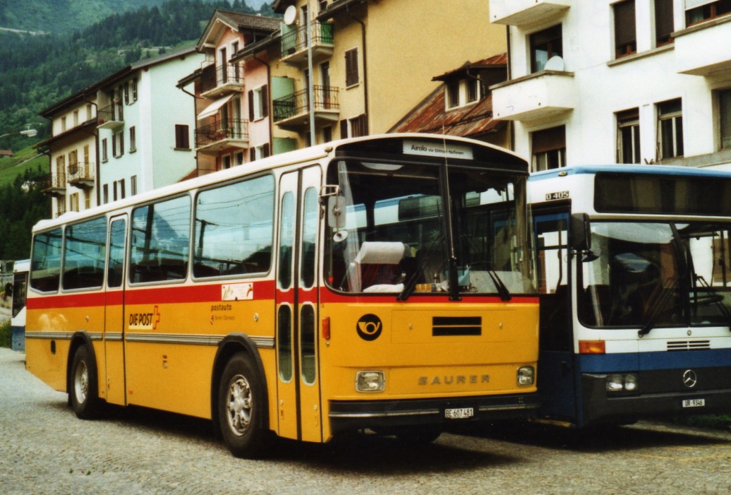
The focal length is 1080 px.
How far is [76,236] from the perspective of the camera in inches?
641

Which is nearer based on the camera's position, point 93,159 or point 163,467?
point 163,467

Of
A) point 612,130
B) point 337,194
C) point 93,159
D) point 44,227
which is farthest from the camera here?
point 93,159

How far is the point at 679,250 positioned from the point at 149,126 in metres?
54.8

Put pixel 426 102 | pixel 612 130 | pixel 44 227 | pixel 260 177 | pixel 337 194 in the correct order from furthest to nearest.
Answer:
1. pixel 426 102
2. pixel 612 130
3. pixel 44 227
4. pixel 260 177
5. pixel 337 194

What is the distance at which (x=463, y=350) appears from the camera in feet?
31.5

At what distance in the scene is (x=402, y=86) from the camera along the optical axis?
40.6 m

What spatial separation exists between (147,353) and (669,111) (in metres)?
16.8

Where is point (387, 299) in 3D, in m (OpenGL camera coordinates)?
(0.19, -0.44, -9.18)

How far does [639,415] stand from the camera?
10825mm

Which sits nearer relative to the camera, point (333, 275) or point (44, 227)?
point (333, 275)

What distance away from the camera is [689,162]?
25.0 meters

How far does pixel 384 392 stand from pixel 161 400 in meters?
4.45

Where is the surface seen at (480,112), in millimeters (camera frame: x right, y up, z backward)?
(3553, 4177, -33611)

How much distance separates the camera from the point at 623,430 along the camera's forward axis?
12964 mm

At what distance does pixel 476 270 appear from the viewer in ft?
32.0

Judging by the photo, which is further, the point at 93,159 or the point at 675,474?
the point at 93,159

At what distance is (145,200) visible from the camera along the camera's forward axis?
45.1 feet

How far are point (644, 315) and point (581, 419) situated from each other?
47.7 inches

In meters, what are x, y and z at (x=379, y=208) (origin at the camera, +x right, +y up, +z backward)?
(0.12, 0.33, -9.29)

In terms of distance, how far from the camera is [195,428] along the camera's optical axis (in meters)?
13.9

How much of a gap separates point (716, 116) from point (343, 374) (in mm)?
17813

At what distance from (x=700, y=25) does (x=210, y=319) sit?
16.4m
